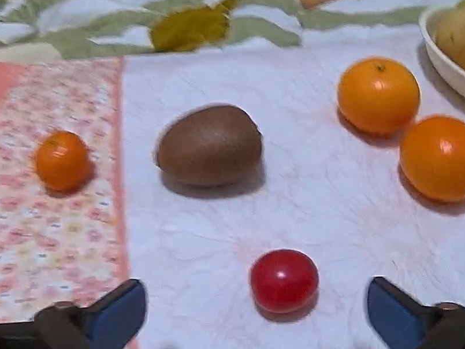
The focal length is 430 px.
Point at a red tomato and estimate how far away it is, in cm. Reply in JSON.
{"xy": [283, 281], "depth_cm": 19.4}
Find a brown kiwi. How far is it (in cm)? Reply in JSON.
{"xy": [208, 145], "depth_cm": 24.1}
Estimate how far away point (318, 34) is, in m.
0.786
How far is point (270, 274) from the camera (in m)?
0.195
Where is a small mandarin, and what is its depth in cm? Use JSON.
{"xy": [61, 161], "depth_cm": 24.1}
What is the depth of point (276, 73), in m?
0.346
